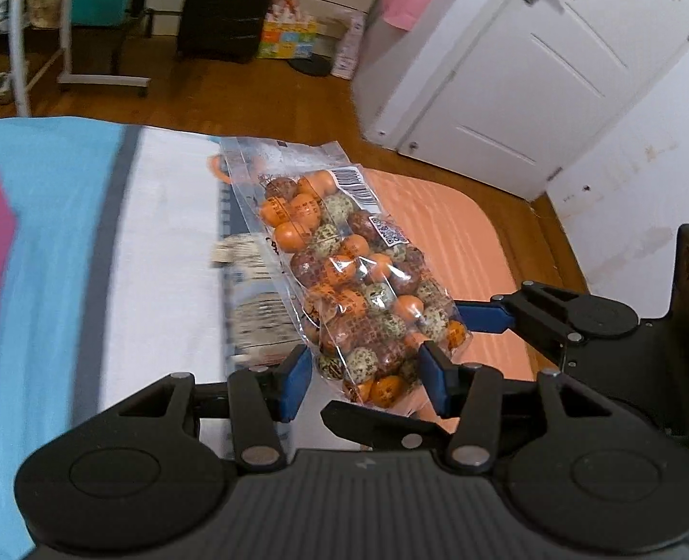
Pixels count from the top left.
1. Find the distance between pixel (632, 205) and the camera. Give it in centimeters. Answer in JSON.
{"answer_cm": 114.7}
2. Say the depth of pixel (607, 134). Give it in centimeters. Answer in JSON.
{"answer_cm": 122.8}
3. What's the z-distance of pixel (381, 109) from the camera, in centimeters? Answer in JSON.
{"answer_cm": 124.8}
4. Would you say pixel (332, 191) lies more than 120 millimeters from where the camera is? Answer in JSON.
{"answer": true}
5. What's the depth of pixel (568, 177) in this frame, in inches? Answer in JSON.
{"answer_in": 58.1}
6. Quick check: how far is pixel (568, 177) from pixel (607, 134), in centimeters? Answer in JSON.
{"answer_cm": 31.7}
